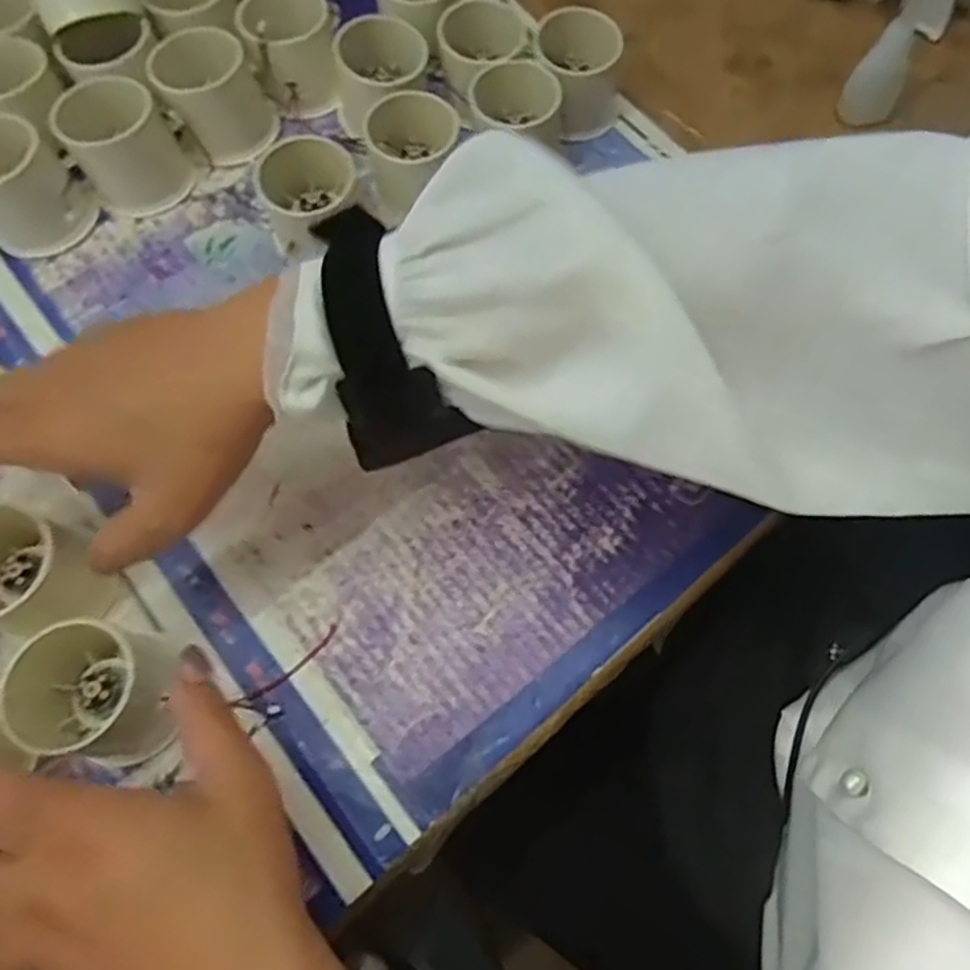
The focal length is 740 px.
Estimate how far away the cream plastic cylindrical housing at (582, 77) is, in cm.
45.4
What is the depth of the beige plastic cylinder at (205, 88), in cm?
42.9
